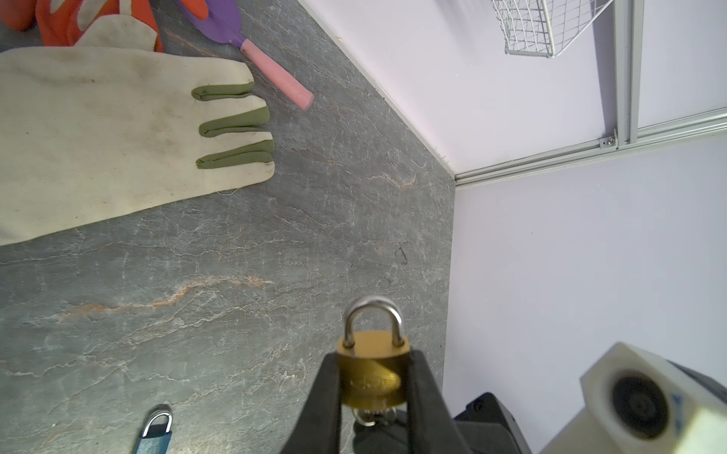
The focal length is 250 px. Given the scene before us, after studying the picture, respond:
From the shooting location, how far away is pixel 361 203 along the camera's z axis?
18.67 inches

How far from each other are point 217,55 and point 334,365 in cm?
36.8

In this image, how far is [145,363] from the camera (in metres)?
0.237

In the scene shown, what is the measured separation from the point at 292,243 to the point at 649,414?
342 mm

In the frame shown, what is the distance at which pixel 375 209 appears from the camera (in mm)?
500

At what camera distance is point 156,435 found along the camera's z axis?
234mm

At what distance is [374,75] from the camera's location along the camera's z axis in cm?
53.5

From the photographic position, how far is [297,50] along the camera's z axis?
0.398 meters

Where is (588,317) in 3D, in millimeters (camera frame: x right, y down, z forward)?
(467, 187, 541)

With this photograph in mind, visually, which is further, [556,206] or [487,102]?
[556,206]

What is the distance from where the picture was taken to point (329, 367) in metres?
0.081

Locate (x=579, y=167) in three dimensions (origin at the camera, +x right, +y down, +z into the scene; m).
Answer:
(0.534, -0.133, 0.645)

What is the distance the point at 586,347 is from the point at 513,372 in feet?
0.499

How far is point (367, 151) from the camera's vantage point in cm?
49.7

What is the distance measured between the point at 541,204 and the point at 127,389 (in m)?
0.821

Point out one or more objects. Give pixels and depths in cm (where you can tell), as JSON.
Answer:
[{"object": "key", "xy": [365, 417], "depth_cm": 6.5}, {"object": "brass padlock", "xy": [371, 379], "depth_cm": 7.7}, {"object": "steel shackle", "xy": [374, 314]}]

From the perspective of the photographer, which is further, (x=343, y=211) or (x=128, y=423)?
(x=343, y=211)

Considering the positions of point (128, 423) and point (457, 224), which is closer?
point (128, 423)
